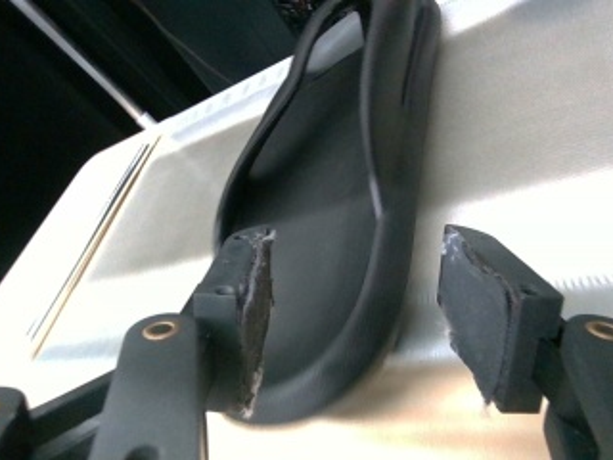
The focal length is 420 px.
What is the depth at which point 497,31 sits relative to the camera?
0.739 feet

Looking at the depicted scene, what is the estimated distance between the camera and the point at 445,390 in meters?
0.137

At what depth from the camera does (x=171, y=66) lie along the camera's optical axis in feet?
4.951

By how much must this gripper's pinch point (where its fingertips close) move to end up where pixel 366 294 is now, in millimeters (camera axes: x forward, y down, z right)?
(17, 13, 6)

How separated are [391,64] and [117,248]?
26.0cm

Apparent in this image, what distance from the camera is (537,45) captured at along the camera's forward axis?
0.201 metres

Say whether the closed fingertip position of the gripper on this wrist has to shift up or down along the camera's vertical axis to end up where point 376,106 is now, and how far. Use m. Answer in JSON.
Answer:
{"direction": "up", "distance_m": 0.053}

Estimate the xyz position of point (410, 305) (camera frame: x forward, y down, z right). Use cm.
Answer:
(15.4, 2.8, 3.9)

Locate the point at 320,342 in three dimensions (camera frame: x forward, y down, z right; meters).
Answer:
(0.128, 0.034, 0.005)

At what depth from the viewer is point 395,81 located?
6.78 inches

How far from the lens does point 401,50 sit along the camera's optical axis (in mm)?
182

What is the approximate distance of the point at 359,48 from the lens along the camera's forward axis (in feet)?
0.817

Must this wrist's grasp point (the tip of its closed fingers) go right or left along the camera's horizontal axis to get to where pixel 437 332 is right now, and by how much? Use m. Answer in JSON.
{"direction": "right", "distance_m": 0.033}

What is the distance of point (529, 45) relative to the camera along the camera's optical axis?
20.4cm

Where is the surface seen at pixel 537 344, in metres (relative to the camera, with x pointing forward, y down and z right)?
(0.070, 0.020, 0.040)

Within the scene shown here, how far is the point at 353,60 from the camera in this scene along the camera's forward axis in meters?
0.241

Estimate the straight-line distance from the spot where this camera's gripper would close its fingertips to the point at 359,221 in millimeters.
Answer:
45

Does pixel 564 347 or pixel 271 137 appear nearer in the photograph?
pixel 564 347

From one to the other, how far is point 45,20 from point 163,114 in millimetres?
1206

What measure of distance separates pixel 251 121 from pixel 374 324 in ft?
0.805

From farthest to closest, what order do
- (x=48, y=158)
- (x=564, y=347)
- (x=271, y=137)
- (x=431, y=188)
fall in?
(x=48, y=158), (x=271, y=137), (x=431, y=188), (x=564, y=347)

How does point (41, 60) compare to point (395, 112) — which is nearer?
point (395, 112)

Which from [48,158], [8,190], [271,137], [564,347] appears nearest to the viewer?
[564,347]

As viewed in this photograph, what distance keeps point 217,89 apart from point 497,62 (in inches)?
60.41

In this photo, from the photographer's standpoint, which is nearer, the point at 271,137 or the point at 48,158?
the point at 271,137

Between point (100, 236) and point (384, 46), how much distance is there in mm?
301
